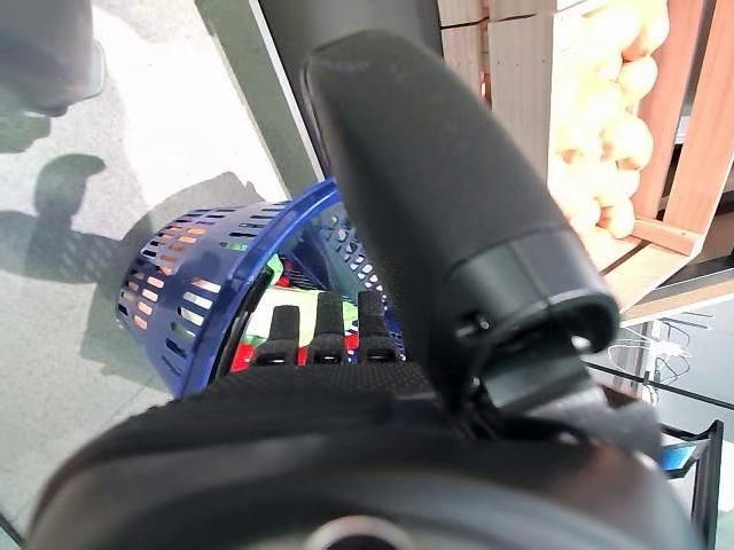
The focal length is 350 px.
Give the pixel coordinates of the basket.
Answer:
(184, 285)

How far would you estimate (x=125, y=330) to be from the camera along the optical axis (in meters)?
0.51

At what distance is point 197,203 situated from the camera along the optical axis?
522mm
